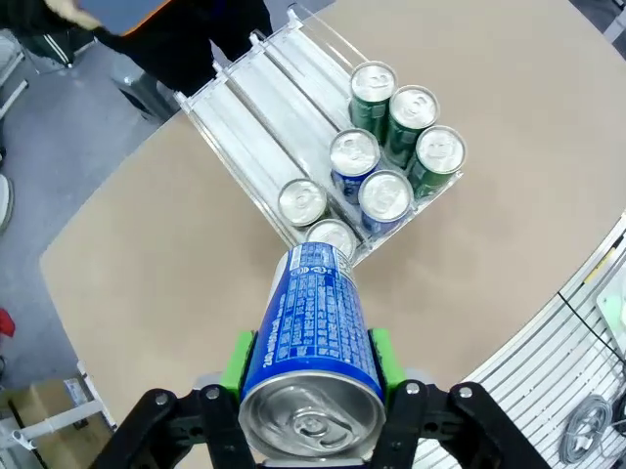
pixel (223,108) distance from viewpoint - 20 inches.
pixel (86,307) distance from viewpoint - 21 inches.
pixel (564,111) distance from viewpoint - 18 inches.
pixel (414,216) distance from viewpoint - 18 inches.
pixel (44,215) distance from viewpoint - 63 inches.
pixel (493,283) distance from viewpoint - 17 inches.
